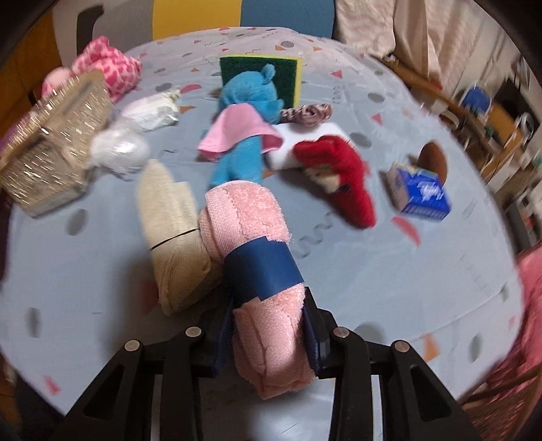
Question: Locate a rolled pink towel and estimate the distance from the camera (m). Not visible? Then just say "None".
Answer: [251, 237], 0.107 meters

Question: what is distance of point [214, 297] to the camera
[m]
Answer: approx. 0.130 meters

Question: How much distance separates the camera from point [316, 231] in m?
Answer: approx. 0.163 meters

